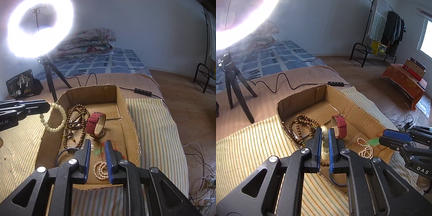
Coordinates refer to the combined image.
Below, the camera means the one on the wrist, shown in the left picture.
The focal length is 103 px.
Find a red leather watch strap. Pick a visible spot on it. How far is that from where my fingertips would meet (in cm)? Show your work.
Where the fingertips would meet: pixel (96, 143), depth ≈ 12.9 cm
Red leather watch strap: pixel (96, 123), depth ≈ 20.7 cm
Ahead = object depth - fingertip depth = 20.7 - 12.9 = 7.8 cm
Right of the fingertips ≈ 0.0 cm
Down from the fingertips ≈ -1.9 cm
Straight-line distance = sqrt(ahead^2 + right^2 + down^2) = sqrt(7.8^2 + 0.0^2 + (-1.9)^2) = 8.0 cm
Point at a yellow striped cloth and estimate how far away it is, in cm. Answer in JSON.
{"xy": [153, 126], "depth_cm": 24.1}
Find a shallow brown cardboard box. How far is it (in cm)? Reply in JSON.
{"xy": [128, 116], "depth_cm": 20.7}
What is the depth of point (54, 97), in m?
0.393
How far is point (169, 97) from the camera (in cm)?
84.0
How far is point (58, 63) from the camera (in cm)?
100.6
